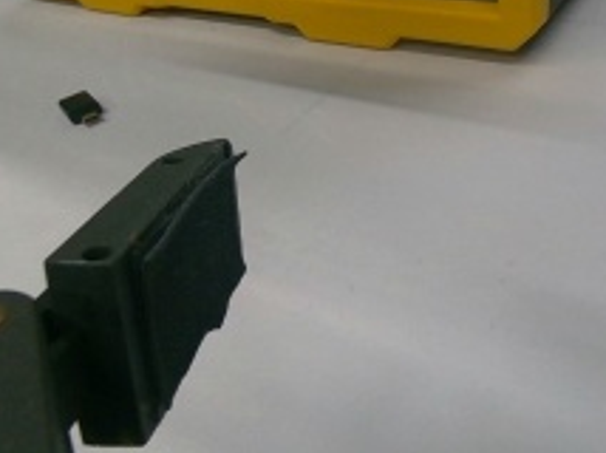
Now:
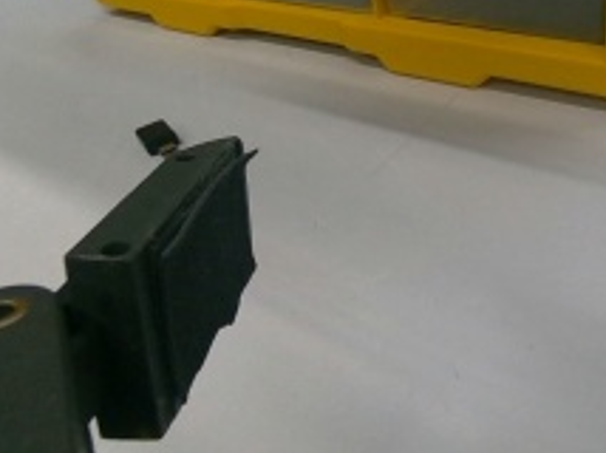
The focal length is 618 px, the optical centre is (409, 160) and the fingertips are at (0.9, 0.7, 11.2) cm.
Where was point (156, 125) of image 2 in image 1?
[79, 96]
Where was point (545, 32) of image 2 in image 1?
out of view
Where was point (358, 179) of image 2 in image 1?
[274, 134]
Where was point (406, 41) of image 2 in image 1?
[321, 8]
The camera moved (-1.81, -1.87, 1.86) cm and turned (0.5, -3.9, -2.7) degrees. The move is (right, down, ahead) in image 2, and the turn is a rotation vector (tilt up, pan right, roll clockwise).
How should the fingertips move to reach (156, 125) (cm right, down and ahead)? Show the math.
In image 1: (79, 96)
Lens distortion: small
Without the rotation = (79, 96) rotated by (-0.5, 3.9, 2.7) degrees = (135, 89)
Disparity in y = 89 - 125 = -36 px
Pixels from centre = 89 - 160 = -71 px
Depth = (focal length · move down - pixels from centre · move ahead) / disparity = (618 · (-1.87) - (-71) · 1.86) / (-36) = (-1155.66 - (-132.06)) / (-36) = -1023.6 / (-36) = 28.4 cm
Right of the camera = (x - centre x) · depth / focal length = (156 - 409) · 28.4 / 618 = -11.6 cm
Down from the camera = (y - centre y) · depth / focal length = (125 - 160) · 28.4 / 618 = -1.6 cm
Offset = (right, down, depth) - fingertips = (-11.6, -1.6, 28.4) - (0.9, 0.7, 11.2) = (-12.5, -2.3, 17.2) cm
Between the fingers? no
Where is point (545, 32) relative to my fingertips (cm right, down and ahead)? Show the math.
In image 1: out of view, so can't triangulate
Depth ≈ 26.6 cm
Right of the camera = (x - centre x) · depth / focal length = (545 - 409) · 26.6 / 618 = 5.9 cm
Down from the camera = (y - centre y) · depth / focal length = (32 - 160) · 26.6 / 618 = -5.5 cm
Offset = (right, down, depth) - fingertips = (5.9, -5.5, 26.6) - (0.9, 0.7, 11.2) = (5.0, -6.2, 15.4) cm
Between the fingers? no
